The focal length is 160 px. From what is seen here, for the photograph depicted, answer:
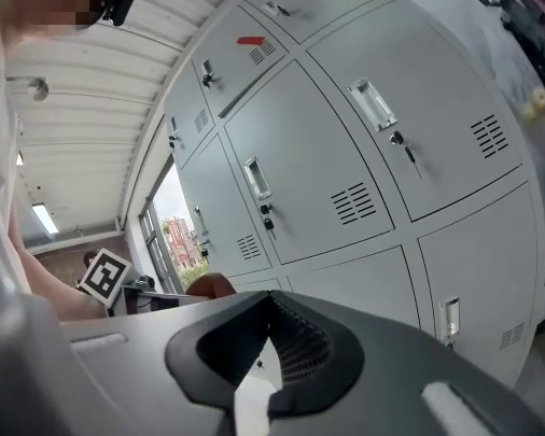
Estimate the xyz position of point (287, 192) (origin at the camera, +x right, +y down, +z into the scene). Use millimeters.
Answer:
(32, -57, 352)

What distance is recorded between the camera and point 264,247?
1.353 feet

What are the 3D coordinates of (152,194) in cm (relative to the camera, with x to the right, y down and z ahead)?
(-254.3, -48.9, 295.0)

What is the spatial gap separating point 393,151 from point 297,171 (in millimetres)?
185

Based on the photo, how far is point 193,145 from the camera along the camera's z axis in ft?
1.699

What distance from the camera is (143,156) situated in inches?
79.94

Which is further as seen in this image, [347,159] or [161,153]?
[161,153]

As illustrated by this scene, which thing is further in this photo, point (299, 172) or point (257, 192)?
point (257, 192)

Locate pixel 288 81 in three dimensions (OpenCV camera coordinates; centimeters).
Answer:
(3.7, -30.9, 29.9)

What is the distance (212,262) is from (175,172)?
226.6 centimetres

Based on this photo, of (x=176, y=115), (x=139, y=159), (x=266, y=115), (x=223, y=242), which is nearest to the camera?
(x=266, y=115)

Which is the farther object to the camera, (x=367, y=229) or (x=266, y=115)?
(x=266, y=115)

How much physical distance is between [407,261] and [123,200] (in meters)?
4.668

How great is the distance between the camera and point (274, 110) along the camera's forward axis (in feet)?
1.088

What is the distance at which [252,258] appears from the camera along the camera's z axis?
443 millimetres

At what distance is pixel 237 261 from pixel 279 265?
14.9 centimetres

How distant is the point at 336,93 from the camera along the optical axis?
0.255m

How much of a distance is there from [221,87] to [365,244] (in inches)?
22.23

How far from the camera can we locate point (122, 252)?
3508mm

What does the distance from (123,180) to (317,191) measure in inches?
149.12

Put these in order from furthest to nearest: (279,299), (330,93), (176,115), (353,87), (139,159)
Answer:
1. (139,159)
2. (176,115)
3. (330,93)
4. (353,87)
5. (279,299)

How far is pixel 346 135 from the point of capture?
26.4cm

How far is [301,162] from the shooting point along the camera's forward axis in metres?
0.322
